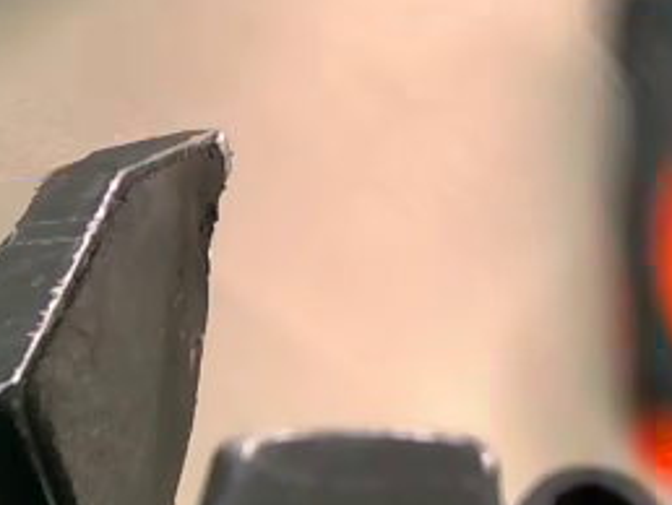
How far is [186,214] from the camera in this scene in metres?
0.10

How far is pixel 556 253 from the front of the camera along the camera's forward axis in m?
0.18

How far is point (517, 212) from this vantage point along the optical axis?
0.18 metres

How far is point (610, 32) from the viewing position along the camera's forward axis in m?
0.18

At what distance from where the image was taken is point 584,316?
0.565ft

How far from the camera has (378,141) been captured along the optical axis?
0.19 m

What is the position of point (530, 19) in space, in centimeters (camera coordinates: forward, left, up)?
(18.9, -3.6, 4.4)

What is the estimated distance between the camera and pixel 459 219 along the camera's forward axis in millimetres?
180

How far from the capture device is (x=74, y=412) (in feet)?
0.22

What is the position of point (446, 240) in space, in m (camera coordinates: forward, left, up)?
(0.179, -0.019, 0.002)

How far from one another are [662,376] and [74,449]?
0.372 feet

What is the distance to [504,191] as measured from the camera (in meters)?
0.18

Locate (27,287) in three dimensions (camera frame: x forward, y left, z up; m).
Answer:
(0.070, 0.019, -0.002)
